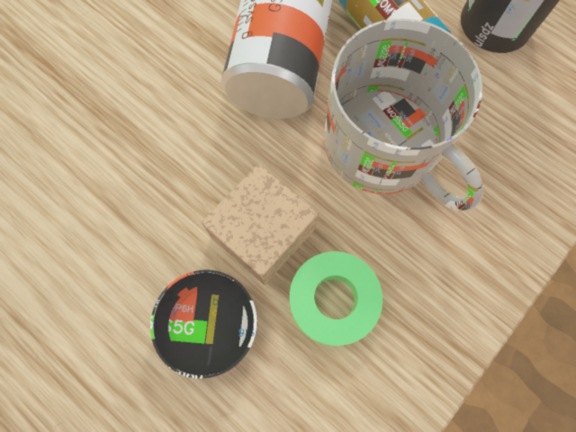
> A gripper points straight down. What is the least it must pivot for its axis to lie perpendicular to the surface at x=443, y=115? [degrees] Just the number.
88
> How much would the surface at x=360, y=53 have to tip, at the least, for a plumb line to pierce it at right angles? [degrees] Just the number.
90
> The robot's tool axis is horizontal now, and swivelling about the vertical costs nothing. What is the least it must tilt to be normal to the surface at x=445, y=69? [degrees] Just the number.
1
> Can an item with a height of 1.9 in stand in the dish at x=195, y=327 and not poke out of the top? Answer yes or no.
No
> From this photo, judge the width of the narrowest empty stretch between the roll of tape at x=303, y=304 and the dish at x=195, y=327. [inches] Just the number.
1.0
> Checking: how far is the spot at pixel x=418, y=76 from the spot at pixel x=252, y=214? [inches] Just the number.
6.9
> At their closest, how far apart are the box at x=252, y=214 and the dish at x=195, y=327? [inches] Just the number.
0.5
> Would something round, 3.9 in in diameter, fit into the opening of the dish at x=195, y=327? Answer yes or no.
No
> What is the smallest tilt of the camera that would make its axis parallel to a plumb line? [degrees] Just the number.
16
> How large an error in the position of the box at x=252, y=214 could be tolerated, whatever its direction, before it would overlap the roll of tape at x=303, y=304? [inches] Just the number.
0.5
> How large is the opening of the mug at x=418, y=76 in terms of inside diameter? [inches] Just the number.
3.8
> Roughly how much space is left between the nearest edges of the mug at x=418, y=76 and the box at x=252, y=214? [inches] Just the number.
1.8
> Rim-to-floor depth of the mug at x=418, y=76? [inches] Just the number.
3.4
